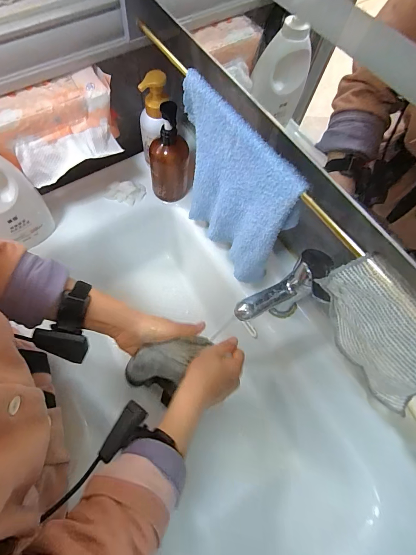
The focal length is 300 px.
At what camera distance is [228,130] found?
1.130 ft

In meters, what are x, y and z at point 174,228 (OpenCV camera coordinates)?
(-0.081, -0.118, 0.654)

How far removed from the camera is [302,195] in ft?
1.020

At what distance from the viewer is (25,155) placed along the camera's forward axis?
0.450m

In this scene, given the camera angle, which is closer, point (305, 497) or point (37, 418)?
point (37, 418)

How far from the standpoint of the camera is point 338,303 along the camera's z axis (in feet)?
1.114

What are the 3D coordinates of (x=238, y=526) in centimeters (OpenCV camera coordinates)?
(4.3, 42.0, 57.2)

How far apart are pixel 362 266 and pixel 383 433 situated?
35.2 centimetres

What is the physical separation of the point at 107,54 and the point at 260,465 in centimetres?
78.6

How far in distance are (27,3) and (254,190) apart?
1.412 ft

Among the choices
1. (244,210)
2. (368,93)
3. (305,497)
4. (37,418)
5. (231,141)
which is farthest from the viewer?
(305,497)

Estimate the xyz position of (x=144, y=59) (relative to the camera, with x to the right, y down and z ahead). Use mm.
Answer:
(-122, -414, 512)

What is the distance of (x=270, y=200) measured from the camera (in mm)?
345

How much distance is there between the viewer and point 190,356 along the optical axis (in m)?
0.454

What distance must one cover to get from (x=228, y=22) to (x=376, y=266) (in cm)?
54.5

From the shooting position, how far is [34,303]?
1.175 feet

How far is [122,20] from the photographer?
0.426 metres

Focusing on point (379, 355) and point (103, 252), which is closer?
point (379, 355)

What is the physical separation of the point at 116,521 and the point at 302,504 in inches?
15.40

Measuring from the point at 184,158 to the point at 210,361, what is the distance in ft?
1.173

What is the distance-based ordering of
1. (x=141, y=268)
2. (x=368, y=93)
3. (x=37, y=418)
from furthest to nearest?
(x=141, y=268), (x=368, y=93), (x=37, y=418)

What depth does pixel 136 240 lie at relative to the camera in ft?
2.163

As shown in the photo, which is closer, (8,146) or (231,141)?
(231,141)
